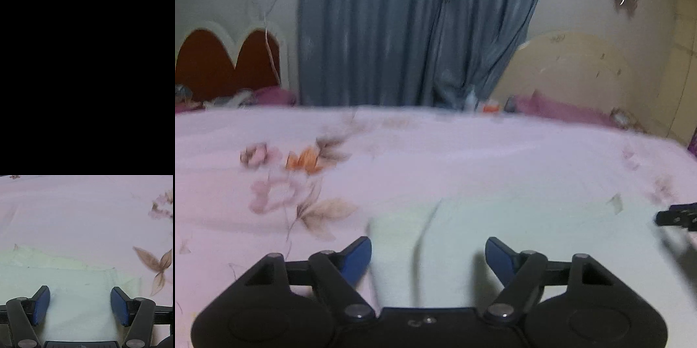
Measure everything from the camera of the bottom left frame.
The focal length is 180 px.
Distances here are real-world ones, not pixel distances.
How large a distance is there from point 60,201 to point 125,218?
0.10 m

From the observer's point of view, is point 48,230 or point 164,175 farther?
point 164,175

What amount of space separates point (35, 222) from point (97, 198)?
4.11 inches

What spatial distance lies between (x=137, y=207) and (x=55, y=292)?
0.585 ft

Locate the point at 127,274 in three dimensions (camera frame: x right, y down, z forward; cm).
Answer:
(4.1, 1.4, 18.1)

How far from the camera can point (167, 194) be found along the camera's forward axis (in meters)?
0.28

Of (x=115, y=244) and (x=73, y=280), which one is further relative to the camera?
(x=115, y=244)

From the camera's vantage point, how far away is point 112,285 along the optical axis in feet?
0.55

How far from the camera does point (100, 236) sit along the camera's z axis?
0.22m

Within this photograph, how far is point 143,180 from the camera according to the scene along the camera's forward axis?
311 mm

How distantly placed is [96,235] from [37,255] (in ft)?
0.24

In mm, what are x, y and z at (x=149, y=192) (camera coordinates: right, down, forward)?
(109, -117, 285)

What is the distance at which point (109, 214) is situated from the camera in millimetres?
247

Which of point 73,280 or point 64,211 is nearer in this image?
point 73,280

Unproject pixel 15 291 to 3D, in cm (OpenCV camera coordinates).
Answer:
(-6.6, 2.8, 16.0)

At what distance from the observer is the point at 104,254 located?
0.20 metres

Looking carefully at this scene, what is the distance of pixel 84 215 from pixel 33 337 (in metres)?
0.20

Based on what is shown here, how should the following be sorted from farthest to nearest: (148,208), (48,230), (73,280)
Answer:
(148,208)
(48,230)
(73,280)

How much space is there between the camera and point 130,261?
0.635ft

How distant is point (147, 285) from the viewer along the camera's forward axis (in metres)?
0.17

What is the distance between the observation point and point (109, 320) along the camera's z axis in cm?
14.3

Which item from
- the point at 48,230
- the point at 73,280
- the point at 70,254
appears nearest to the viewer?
the point at 73,280

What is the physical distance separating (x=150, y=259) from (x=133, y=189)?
15.3 centimetres
